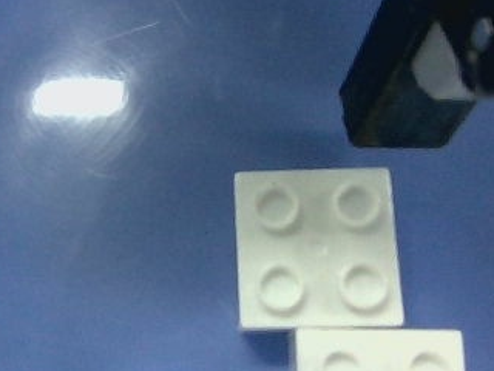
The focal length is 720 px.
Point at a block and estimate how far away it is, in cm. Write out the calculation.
Location: (315, 235)
Opposite edges: (237, 251), (395, 247)
Size in pixels = √((395 - 237)² + (251 - 247)²) = 158 px
Actual size ≈ 3.1 cm
Distance from the camera = focal length · actual size / size in pixels = 720 · 3.1 / 158 = 14.1 cm
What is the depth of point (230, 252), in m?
0.17
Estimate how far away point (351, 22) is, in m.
0.18
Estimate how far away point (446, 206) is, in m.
0.17
